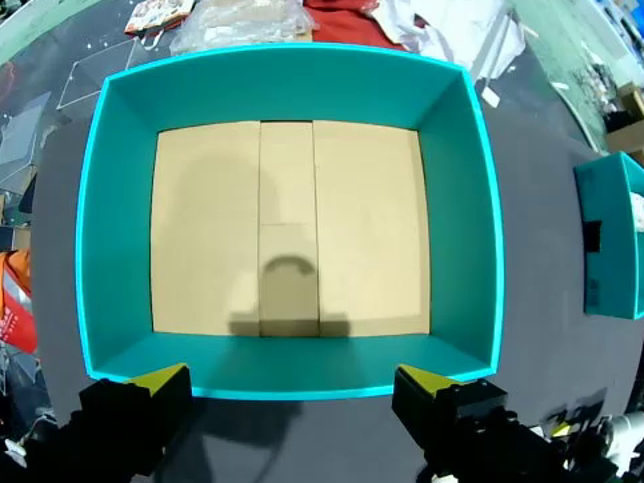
### please estimate depth for pixel (283,140)
A rough figure will do.
339mm

### How far does the camera sit from pixel (251,430)? A rough figure will do.
307mm

### Depth reading at pixel (163,192)? A rough figure will do.
318mm

### How far away does pixel (483,138) sit from the point where this was shot? A rough figure will do.
218mm

### Let me know the depth of pixel (274,134). A rough figure will do.
339mm

### What distance separates pixel (480,307) from the camera? A rough figure will do.
229mm

### Tell me how far into the scene pixel (139,186) sits, measured from the camera. A rough figure will do.
286mm

